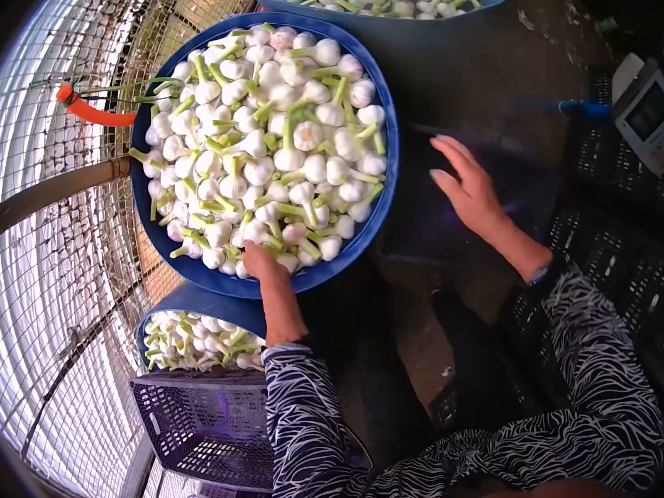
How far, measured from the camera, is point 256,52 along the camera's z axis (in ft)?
1.18

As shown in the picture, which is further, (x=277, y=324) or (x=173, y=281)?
(x=173, y=281)

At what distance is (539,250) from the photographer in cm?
24.3

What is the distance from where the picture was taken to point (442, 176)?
0.29m

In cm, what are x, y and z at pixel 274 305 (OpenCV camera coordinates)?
(-8.8, 8.5, 37.5)

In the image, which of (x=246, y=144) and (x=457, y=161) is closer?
(x=457, y=161)

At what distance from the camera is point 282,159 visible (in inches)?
18.02

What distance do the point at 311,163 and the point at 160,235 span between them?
1.269 feet

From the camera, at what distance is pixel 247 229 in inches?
20.06

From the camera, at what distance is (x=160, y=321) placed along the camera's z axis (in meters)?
0.50

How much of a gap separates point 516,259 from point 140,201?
0.72 meters

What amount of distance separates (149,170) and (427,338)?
1150 mm

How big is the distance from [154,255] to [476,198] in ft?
2.52

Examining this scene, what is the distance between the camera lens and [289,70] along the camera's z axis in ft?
1.26

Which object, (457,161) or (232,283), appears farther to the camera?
(232,283)

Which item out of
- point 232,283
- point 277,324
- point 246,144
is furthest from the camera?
point 232,283

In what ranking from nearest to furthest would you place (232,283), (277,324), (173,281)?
(277,324) < (232,283) < (173,281)

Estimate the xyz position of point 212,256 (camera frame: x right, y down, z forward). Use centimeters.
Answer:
(-26.7, 1.8, 52.7)

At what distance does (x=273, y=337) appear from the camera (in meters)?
0.34

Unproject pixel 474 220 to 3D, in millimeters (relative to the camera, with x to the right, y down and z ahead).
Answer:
(179, -36, 282)

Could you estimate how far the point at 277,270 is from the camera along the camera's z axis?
0.42 m

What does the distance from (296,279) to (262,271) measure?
0.14 metres

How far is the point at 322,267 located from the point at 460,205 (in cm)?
32.8
